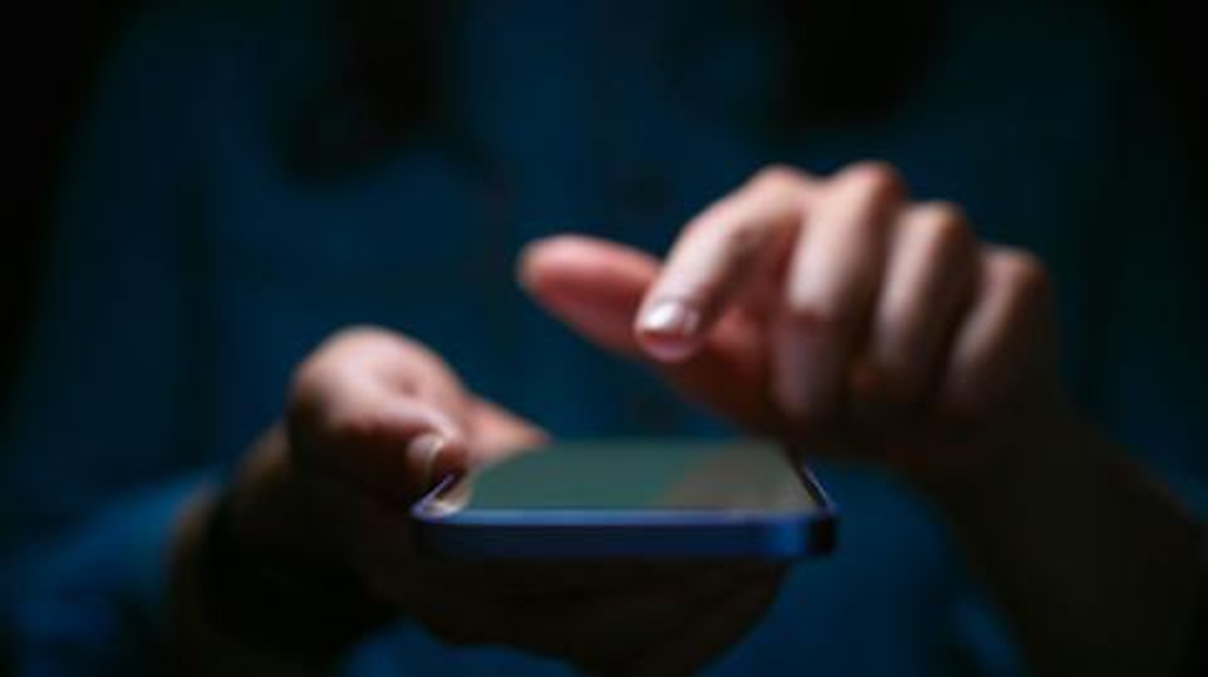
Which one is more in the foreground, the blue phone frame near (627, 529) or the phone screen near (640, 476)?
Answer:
The blue phone frame, I think.
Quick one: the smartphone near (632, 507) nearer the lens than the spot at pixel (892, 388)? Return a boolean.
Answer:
True
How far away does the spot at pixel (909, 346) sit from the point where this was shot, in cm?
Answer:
That's 41 centimeters.
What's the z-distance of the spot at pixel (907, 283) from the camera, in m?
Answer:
Estimated at 0.41 meters.
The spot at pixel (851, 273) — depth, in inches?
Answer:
I'd say 16 inches.
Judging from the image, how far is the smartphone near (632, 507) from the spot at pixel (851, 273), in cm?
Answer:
Best guess: 15 centimeters.
